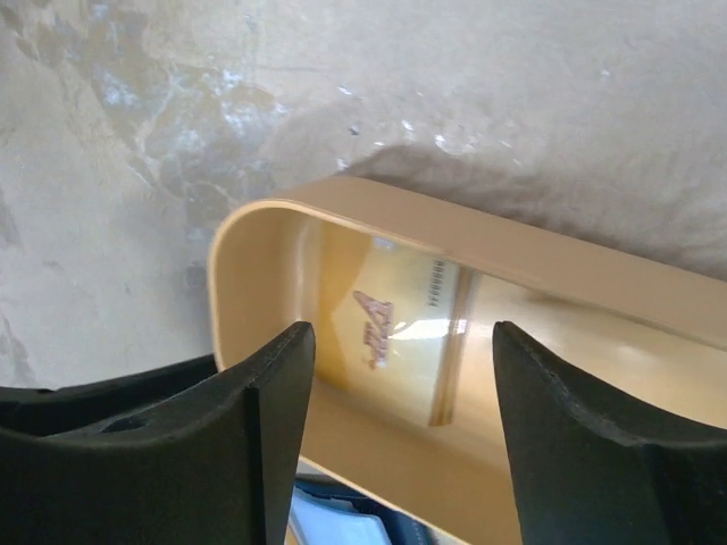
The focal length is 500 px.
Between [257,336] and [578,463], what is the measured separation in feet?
0.485

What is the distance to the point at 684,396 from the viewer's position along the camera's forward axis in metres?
0.142

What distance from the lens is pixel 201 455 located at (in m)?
0.070

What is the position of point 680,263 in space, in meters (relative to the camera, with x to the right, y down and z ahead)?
(0.090, -0.002, 0.132)

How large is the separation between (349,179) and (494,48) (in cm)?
6.0

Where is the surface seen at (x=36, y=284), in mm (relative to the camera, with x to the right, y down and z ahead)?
(-213, 8, 340)

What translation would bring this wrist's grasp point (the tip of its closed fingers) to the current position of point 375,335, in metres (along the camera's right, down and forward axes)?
(-0.007, 0.006, 0.040)

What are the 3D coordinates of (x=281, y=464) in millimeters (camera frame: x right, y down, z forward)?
(-18, 44, 112)

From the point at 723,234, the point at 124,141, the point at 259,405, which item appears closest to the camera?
the point at 259,405

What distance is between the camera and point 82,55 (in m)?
0.230

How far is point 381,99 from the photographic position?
16.2 cm

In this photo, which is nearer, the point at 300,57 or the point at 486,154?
the point at 486,154

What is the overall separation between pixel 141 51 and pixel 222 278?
10.9 centimetres

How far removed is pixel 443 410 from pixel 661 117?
0.124m

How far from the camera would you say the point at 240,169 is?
0.207 metres

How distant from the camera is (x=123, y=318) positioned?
301mm

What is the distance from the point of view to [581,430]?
0.072 meters

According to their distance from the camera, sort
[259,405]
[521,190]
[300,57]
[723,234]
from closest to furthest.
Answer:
[259,405] < [723,234] < [521,190] < [300,57]

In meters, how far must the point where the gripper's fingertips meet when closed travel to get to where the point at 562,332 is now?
0.053

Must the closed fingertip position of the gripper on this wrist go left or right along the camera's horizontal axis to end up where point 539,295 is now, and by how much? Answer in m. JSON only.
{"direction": "right", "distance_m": 0.045}

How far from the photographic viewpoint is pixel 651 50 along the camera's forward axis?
0.118 metres

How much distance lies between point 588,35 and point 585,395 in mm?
95

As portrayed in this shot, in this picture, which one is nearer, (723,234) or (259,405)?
(259,405)

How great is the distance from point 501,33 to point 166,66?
0.138 meters

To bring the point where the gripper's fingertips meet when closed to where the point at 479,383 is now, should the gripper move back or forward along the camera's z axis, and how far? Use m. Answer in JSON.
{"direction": "forward", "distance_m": 0.028}

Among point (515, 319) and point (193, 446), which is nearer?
point (193, 446)

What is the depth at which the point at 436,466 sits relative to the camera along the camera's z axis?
18.2 cm
